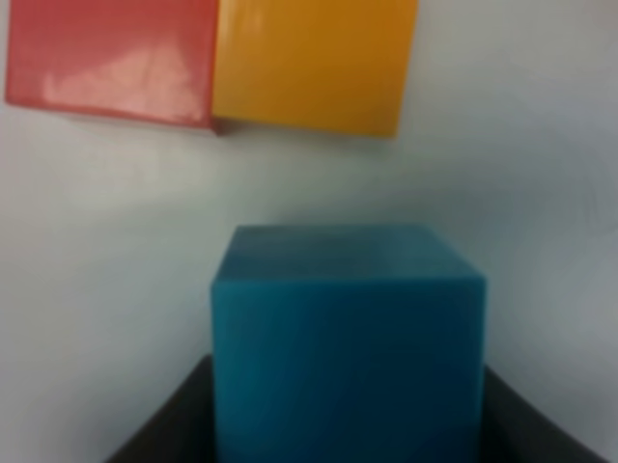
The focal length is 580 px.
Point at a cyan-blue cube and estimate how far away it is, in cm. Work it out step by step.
Pixel: (348, 338)
Edge pixels: (213, 343), (483, 343)
Size in the image = 483 - 213 = 270 px
Actual size ~ 4.2 cm
Depth = focal length * actual size / size in the image = 580 * 4.2 / 270 = 9.0 cm
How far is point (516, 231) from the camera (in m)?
0.166
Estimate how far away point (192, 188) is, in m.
0.156
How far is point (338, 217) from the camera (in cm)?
16.0
